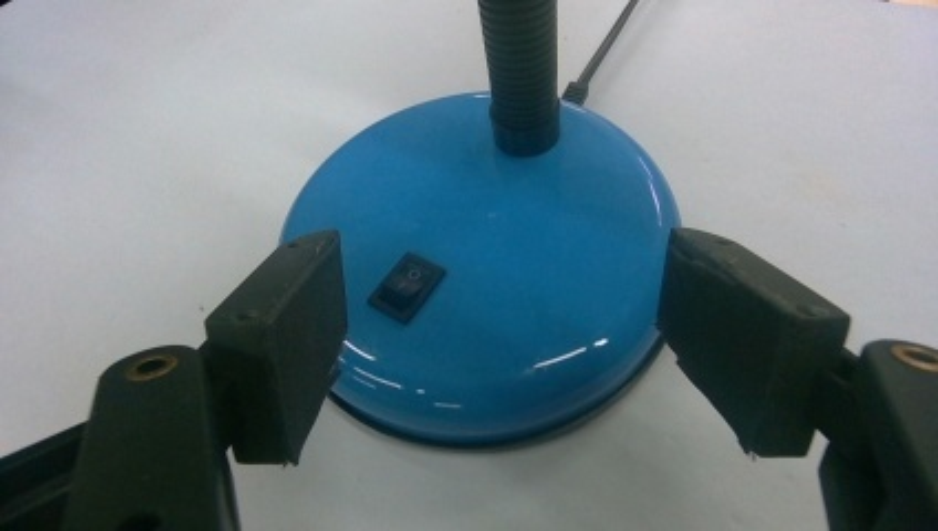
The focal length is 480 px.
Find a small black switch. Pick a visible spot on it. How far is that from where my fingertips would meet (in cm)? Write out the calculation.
Where the fingertips would meet: pixel (505, 302), depth ≈ 11.2 cm
Small black switch: pixel (399, 297), depth ≈ 14.4 cm
Ahead = object depth - fingertip depth = 14.4 - 11.2 = 3.2 cm
Right of the fingertips ≈ -2.9 cm
Down from the fingertips ≈ 0.1 cm
Total distance = sqrt(ahead^2 + right^2 + down^2) = sqrt(3.2^2 + (-2.9)^2 + 0.1^2) = 4.3 cm
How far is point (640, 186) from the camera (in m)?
0.159
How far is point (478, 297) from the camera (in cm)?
14.3
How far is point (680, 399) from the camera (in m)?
0.143
